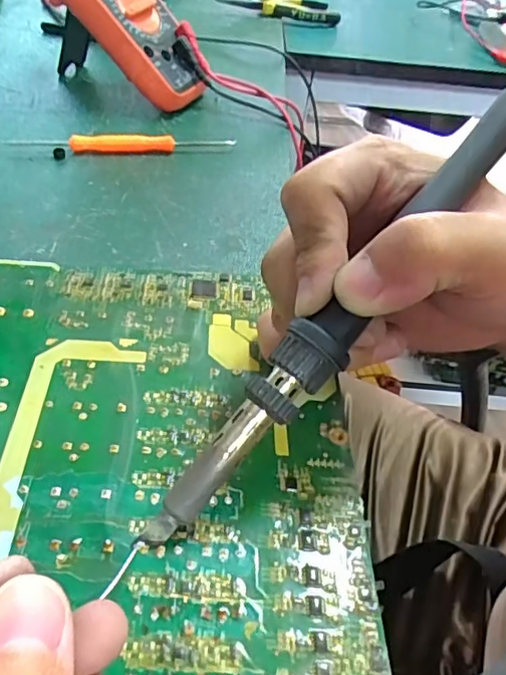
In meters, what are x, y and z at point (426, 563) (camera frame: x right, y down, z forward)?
(0.136, 0.178, 0.456)

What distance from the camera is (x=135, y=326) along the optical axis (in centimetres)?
25.4

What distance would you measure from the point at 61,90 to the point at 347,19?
41.3cm

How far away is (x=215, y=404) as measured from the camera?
0.23 meters

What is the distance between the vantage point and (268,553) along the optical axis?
0.19m

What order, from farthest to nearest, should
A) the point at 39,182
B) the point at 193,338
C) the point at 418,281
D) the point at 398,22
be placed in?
the point at 398,22, the point at 39,182, the point at 193,338, the point at 418,281

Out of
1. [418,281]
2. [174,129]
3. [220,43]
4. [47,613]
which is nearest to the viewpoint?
[47,613]

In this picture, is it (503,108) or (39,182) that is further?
(39,182)

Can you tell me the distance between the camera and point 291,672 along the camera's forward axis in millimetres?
163

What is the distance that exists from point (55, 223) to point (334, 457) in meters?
0.25

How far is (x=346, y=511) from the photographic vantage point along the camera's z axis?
201 mm

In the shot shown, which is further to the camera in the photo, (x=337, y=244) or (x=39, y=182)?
(x=39, y=182)

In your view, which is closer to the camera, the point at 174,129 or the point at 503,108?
the point at 503,108

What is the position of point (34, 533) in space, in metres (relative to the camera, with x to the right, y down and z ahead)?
(-0.071, 0.064, 0.181)

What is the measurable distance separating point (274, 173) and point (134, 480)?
30.7 centimetres

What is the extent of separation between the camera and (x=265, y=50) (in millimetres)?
611

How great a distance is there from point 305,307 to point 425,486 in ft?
1.18

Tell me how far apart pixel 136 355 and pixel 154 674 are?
0.12 m

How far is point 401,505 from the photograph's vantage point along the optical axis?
486mm

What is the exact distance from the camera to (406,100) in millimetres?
713

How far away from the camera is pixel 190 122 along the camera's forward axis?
485 mm

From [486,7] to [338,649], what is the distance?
0.88 meters

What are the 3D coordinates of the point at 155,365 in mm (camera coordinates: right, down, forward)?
(-42, 12, 240)
